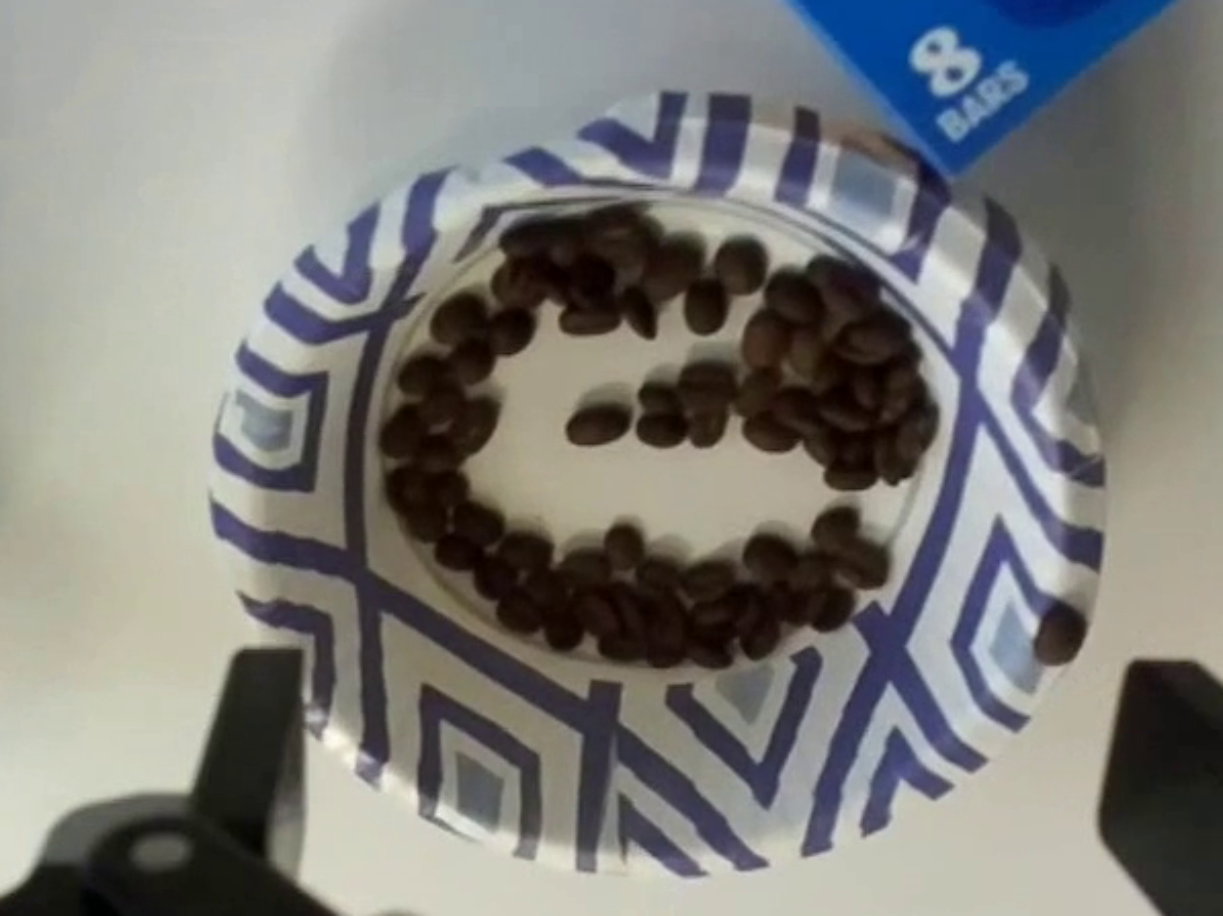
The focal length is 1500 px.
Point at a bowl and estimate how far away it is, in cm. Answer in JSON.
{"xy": [603, 767], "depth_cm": 28.1}
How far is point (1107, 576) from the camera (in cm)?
27.8
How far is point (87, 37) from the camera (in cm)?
24.9
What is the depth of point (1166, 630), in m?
0.281
